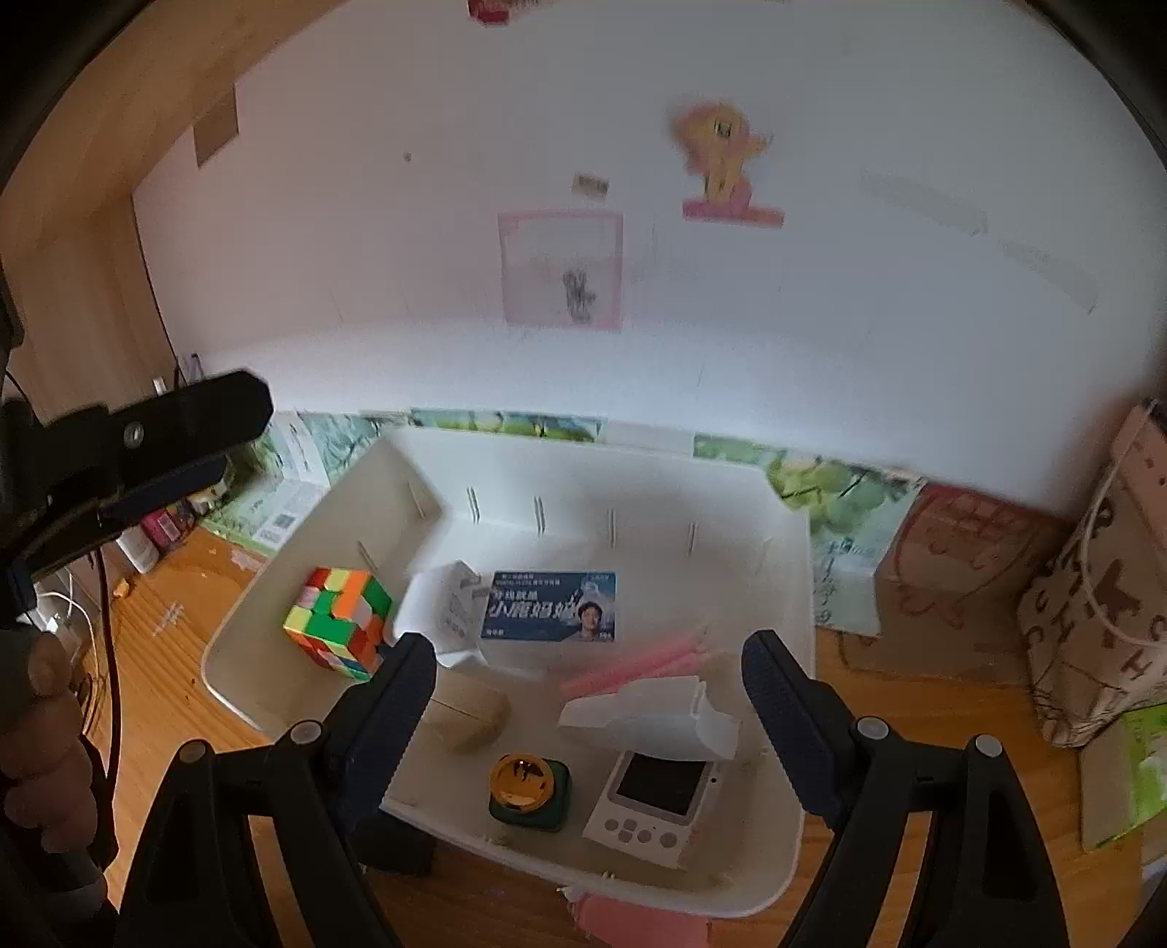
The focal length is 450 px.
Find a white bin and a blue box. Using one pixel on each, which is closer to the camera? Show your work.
White bin: at (702, 548), depth ≈ 32.5 cm
Blue box: at (532, 607), depth ≈ 27.0 cm
Compare the depths: 27.0 < 32.5
Closer: blue box
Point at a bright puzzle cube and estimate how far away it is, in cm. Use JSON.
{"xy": [338, 617], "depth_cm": 24.1}
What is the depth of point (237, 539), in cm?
38.6
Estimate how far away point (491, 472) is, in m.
0.338
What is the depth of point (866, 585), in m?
0.296
